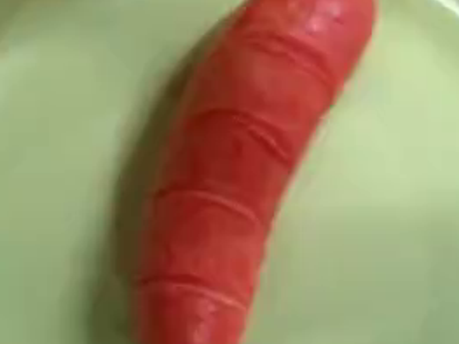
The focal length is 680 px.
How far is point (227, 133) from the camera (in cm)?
14.4
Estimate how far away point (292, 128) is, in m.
0.147
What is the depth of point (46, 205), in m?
0.162
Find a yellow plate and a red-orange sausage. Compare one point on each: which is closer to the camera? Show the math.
Yellow plate: at (451, 275), depth ≈ 18.2 cm
Red-orange sausage: at (264, 86), depth ≈ 14.2 cm
Depths: 14.2 < 18.2
Closer to the camera: red-orange sausage
